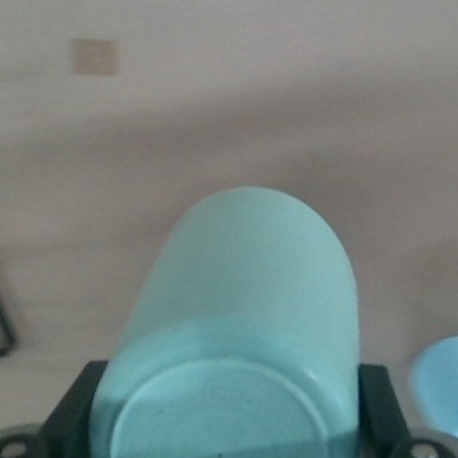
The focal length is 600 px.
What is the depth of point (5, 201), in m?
0.429
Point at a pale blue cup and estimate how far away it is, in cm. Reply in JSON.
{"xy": [225, 410], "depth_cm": 11.6}
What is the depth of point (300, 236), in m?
0.170
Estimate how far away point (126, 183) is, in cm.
42.5
